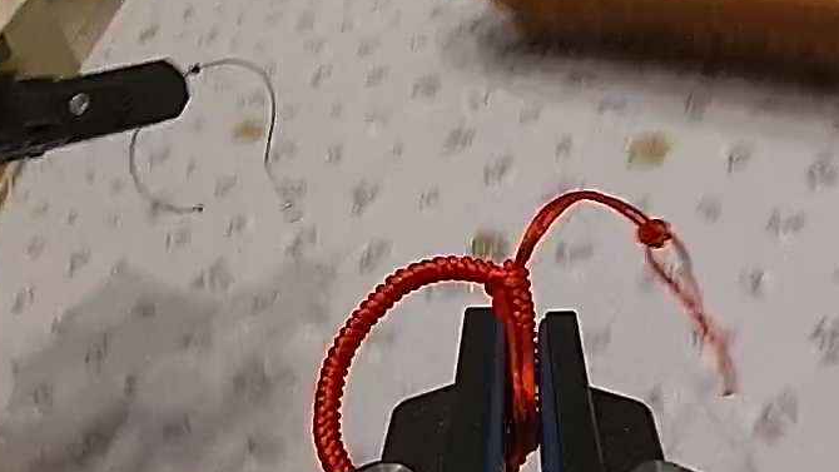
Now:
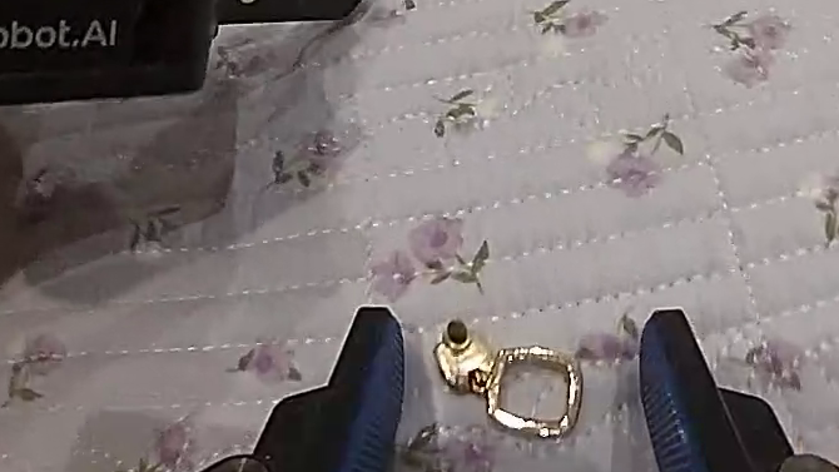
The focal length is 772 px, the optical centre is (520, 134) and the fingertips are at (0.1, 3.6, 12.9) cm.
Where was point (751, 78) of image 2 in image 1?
[835, 360]
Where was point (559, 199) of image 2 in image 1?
[726, 449]
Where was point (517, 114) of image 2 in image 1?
[692, 398]
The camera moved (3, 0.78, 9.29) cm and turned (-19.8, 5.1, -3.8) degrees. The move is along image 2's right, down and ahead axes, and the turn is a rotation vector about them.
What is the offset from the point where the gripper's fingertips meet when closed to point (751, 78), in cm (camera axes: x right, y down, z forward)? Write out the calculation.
In image 1: (835, 360)
Lens distortion: too large to triangulate
Estimated depth ≈ 15.0 cm
Right of the camera ≈ 4.7 cm
Down from the camera ≈ -1.1 cm
From the fingertips = (right, down, depth) − fingertips = (4.7, -1.1, 15.0) − (0.1, 3.6, 12.9) = (4.6, -4.7, 2.1) cm
Between the fingers? no
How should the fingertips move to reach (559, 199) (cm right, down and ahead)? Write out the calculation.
In image 1: (726, 449)
Lens distortion: too large to triangulate
Estimated depth ≈ 13.9 cm
Right of the camera = (x − centre x) × depth / focal length = (559 − 520) × 13.9 / 772 = 0.7 cm
Down from the camera = (y − centre y) × depth / focal length = (199 − 134) × 13.9 / 772 = 1.2 cm
From the fingertips = (right, down, depth) − fingertips = (0.7, 1.2, 13.9) − (0.1, 3.6, 12.9) = (0.6, -2.4, 1.0) cm
Between the fingers? no
